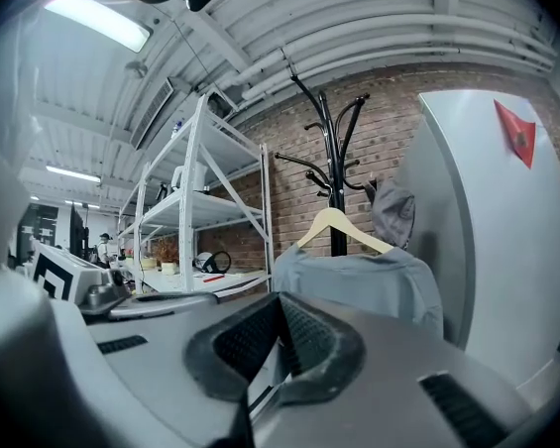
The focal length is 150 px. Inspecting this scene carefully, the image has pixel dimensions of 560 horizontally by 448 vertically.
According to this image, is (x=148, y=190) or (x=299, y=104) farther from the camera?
(x=148, y=190)

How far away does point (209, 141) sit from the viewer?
32.91 inches

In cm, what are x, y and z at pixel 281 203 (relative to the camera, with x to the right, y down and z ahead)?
(1.5, -15.0, 109.8)

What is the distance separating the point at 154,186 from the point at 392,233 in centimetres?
190.8

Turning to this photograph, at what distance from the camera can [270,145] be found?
121.0 centimetres

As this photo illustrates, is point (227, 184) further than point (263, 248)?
No

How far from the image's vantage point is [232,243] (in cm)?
130.9

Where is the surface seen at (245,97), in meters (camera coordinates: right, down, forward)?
(-0.306, -1.127, 1.083)

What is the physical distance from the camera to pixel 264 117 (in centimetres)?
128.3

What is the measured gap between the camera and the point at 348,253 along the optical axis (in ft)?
2.782

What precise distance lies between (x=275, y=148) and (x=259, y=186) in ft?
1.168

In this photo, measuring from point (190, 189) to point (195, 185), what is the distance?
27.8cm

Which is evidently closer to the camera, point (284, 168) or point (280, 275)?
point (280, 275)

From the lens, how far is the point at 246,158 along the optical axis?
108.2 cm

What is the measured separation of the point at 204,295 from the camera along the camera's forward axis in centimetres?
13.1

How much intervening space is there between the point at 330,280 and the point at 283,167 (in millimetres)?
970

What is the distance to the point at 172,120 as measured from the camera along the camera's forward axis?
1266 mm

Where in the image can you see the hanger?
[330, 216]

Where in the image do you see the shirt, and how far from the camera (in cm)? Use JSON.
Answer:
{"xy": [356, 277], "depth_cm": 30.5}
